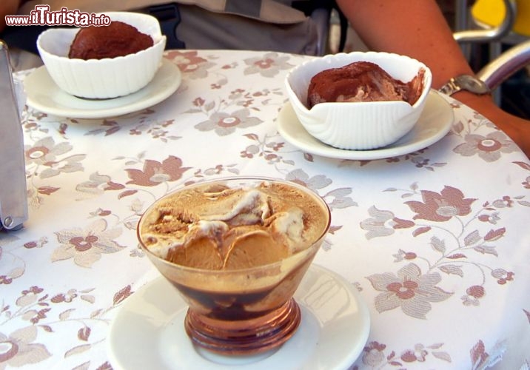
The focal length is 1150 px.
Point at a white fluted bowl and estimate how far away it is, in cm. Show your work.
Position in the image: (357, 114)
Opposite edges: (291, 103), (425, 101)
Apparent size = sqrt((425 - 291)**2 + (103 - 101)**2) = 134 px
Real size ~ 10.3 cm
Depth = focal length * real size / apparent size = 1150 * 10.3 / 134 = 88.4 cm
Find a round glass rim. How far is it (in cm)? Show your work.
Position in the image: (247, 269)
Opposite edges: (138, 238), (330, 214)
Apparent size = sqrt((330 - 138)**2 + (238 - 214)**2) = 193 px
Real size ~ 10.5 cm
Depth = focal length * real size / apparent size = 1150 * 10.5 / 193 = 62.6 cm
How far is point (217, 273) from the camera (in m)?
0.617
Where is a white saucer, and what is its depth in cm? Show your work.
Position in the image: (406, 145)
Opposite edges: (286, 139), (450, 127)
Apparent size = sqrt((450 - 286)**2 + (139 - 127)**2) = 164 px
Real size ~ 13.1 cm
Depth = focal length * real size / apparent size = 1150 * 13.1 / 164 = 91.9 cm
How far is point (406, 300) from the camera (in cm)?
71.0
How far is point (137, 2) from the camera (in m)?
1.247
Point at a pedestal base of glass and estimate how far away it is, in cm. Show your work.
Position in the image: (243, 331)
Opposite edges: (189, 335), (298, 325)
Apparent size = sqrt((298 - 189)**2 + (335 - 325)**2) = 109 px
Real size ~ 6.3 cm
Depth = focal length * real size / apparent size = 1150 * 6.3 / 109 = 66.5 cm
